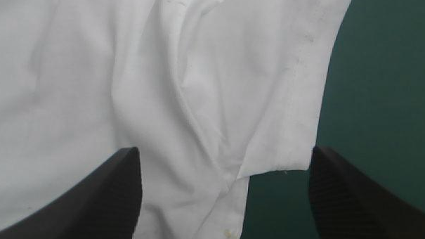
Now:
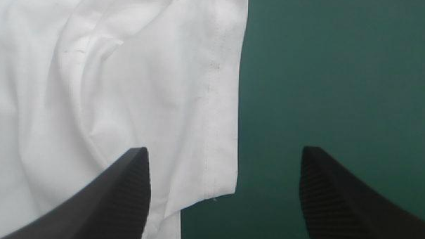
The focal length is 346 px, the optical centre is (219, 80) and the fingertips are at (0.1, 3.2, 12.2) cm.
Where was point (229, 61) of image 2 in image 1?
[324, 35]
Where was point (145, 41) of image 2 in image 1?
[245, 2]
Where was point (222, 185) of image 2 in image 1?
[296, 159]
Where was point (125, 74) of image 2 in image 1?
[220, 33]
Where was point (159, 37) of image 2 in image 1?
[261, 0]
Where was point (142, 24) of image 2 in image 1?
out of view
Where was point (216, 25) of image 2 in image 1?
out of view
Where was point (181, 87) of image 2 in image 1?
[273, 55]
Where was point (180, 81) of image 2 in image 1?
[273, 49]
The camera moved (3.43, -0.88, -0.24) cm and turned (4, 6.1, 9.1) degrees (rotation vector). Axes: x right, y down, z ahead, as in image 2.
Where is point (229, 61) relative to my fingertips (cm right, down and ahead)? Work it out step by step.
In image 1: (324, 35)
Lens distortion: small
Without the rotation = (324, 35) rotated by (-4, -6.1, -9.1) degrees = (278, 47)
Disparity in x = 278 − 229 = 49 px
Pixels from centre = 278 − 219 = 59 px
Depth = (focal length × move right − pixels from centre × move ahead) / disparity = (346 × 3.43 − 59 × (-0.24)) / 49 = (1186.78 − (-14.16)) / 49 = 1200.94 / 49 = 24.5 cm
Right of the camera = (x − centre x) × depth / focal length = (229 − 219) × 24.5 / 346 = 0.7 cm
Down from the camera = (y − centre y) × depth / focal length = (61 − 80) × 24.5 / 346 = -1.3 cm
From the fingertips = (right, down, depth) − fingertips = (0.7, -1.3, 24.5) − (0.1, 3.2, 12.2) = (0.6, -4.5, 12.3) cm
Would closing now pinch that exact spot? no
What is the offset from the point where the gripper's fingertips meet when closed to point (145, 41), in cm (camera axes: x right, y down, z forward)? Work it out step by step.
In image 1: (245, 2)
Lens distortion: small
Without the rotation = (245, 2) rotated by (-4, -6.1, -9.1) degrees = (198, 27)
Disparity in x = 198 − 145 = 53 px
Pixels from centre = 198 − 219 = -21 px
Depth = (focal length × move right − pixels from centre × move ahead) / disparity = (346 × 3.43 − (-21) × (-0.24)) / 53 = (1186.78 − 5.04) / 53 = 1181.74 / 53 = 22.3 cm
Right of the camera = (x − centre x) × depth / focal length = (145 − 219) × 22.3 / 346 = -4.8 cm
Down from the camera = (y − centre y) × depth / focal length = (41 − 80) × 22.3 / 346 = -2.5 cm
From the fingertips = (right, down, depth) − fingertips = (-4.8, -2.5, 22.3) − (0.1, 3.2, 12.2) = (-4.9, -5.7, 10.1) cm
Would closing now pinch that exact spot? no
